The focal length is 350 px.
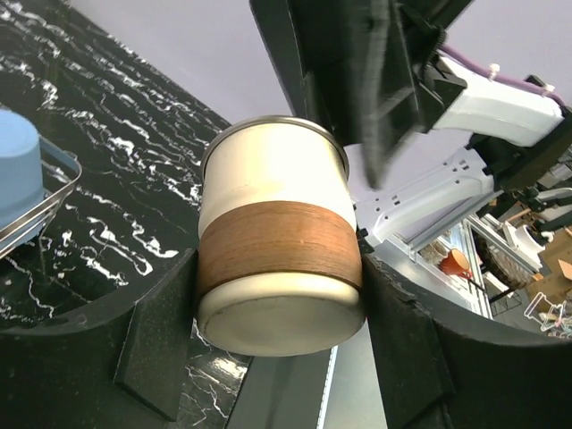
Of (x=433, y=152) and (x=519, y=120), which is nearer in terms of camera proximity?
(x=519, y=120)

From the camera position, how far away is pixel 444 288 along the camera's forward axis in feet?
2.883

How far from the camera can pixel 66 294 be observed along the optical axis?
397 mm

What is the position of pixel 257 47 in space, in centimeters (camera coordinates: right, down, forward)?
(-6.2, -35.9, 73.3)

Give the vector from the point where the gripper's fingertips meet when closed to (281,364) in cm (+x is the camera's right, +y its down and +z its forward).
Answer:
(-0.7, 18.9, 34.4)

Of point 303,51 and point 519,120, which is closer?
point 303,51

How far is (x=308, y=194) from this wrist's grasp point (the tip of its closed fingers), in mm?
35

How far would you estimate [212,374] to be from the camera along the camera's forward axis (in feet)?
1.424

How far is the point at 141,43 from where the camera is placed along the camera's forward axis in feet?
2.561

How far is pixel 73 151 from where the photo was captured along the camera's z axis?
519 millimetres

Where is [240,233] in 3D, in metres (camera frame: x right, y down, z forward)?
(-0.016, 0.006, 0.121)

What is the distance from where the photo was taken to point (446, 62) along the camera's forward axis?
13.20 inches

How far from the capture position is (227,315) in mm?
115

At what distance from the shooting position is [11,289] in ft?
1.216

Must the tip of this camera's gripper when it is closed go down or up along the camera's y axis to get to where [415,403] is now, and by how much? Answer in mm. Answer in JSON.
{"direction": "down", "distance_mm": 25}

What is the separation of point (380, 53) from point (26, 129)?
31.9cm

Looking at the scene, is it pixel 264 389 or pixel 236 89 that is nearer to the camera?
pixel 264 389

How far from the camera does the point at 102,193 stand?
0.503m

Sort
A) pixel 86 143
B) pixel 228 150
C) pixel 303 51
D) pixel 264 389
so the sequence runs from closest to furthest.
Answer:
pixel 228 150 < pixel 303 51 < pixel 264 389 < pixel 86 143

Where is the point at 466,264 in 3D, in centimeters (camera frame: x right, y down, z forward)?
(47.5, 12.3, 92.0)

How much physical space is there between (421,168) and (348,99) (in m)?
0.671

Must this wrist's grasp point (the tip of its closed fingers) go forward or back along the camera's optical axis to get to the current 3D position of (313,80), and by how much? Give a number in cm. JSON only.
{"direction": "forward", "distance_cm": 4.1}

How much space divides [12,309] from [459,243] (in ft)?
3.593

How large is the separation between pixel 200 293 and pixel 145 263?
393 millimetres

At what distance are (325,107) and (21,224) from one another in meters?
0.312

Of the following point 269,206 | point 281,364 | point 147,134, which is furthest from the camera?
point 147,134

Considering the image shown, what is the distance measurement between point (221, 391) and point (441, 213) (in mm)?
645
